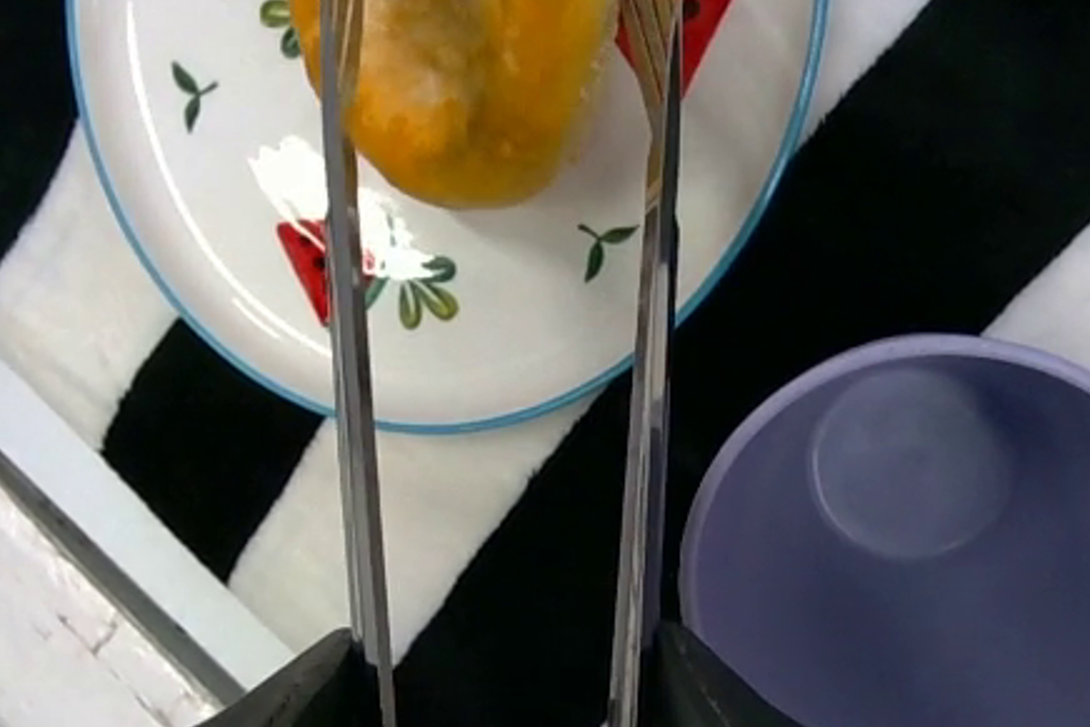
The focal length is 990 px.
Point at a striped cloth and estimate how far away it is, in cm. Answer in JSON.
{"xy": [1071, 151], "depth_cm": 21.1}
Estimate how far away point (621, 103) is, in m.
0.234
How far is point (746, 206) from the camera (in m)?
0.227
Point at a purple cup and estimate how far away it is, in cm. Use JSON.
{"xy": [958, 558], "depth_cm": 23.4}
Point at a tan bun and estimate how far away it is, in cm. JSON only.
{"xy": [493, 1], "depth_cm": 19.1}
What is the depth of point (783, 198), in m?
0.230
